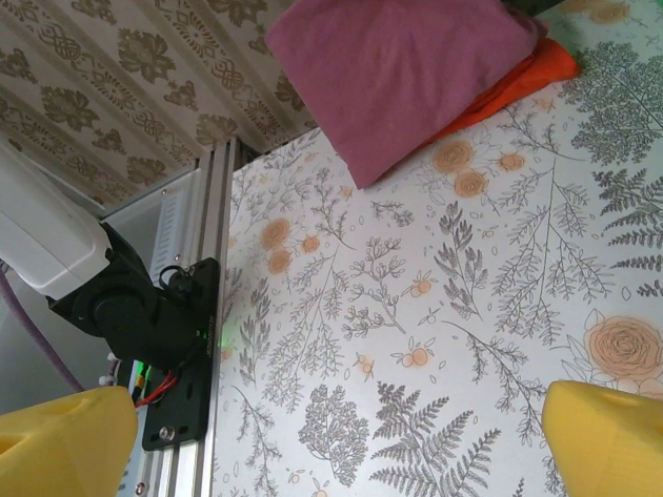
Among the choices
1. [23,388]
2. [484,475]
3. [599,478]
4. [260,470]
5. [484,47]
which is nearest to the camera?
[599,478]

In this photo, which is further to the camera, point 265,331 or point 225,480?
point 265,331

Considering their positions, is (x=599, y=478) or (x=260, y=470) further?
(x=260, y=470)

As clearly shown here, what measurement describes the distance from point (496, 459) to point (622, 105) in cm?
29.2

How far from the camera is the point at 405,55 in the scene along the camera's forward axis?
1.191 feet

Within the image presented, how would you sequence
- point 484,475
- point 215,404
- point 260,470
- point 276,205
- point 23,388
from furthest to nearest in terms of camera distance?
point 23,388 > point 276,205 > point 215,404 > point 260,470 > point 484,475

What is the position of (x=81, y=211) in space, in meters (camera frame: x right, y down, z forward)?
(-0.196, -0.029, 0.322)

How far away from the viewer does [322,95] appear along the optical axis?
385 millimetres

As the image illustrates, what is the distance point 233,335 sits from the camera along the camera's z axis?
0.410m

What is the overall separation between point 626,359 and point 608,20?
0.324 meters

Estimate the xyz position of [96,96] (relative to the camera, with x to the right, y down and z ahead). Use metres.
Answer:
(-0.311, -0.202, 0.540)

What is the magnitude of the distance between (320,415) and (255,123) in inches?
16.85

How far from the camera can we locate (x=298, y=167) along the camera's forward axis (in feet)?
1.635

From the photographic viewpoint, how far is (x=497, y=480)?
244 mm

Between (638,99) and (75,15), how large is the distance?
0.574m

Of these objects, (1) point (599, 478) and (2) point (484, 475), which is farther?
(2) point (484, 475)

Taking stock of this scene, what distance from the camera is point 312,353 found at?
1.161ft

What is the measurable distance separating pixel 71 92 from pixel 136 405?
0.408 m

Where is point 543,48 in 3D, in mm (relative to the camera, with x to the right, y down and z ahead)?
(188, -177, 359)

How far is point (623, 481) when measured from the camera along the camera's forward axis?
0.070m

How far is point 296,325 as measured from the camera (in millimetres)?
378

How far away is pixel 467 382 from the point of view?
281 mm

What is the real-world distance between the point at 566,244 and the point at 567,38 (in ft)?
0.762
